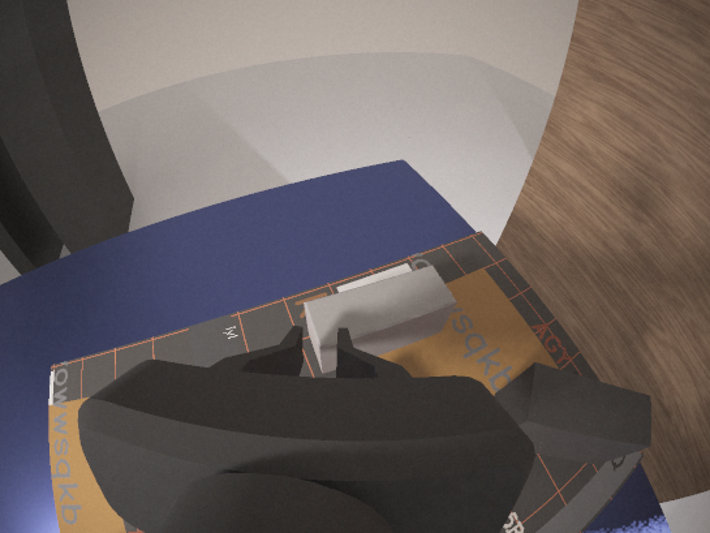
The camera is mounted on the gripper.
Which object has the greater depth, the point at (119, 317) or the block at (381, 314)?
the point at (119, 317)
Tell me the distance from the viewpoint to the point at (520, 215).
585 millimetres
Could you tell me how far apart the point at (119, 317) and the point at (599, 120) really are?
655 millimetres
